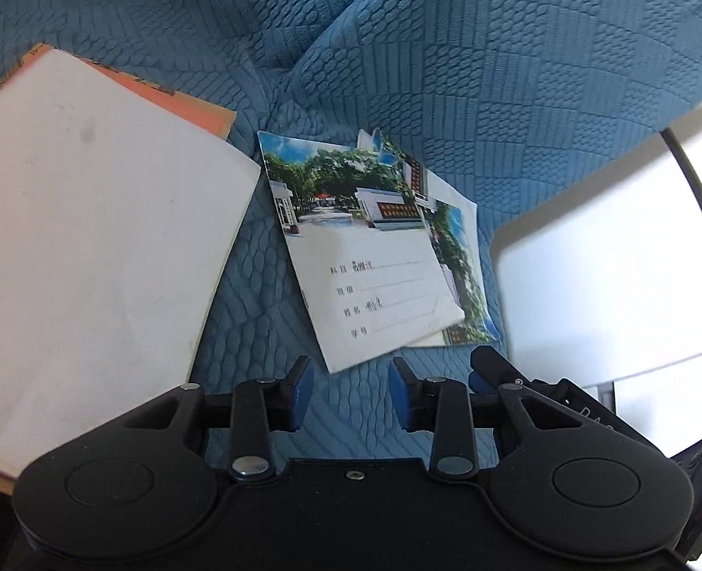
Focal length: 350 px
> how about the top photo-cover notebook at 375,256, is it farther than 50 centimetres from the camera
No
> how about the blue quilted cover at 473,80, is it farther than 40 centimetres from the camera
No
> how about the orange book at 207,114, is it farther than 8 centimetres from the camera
Yes
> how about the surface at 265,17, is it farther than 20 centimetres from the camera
Yes
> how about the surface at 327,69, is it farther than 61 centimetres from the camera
No
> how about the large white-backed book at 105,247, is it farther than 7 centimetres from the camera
Yes
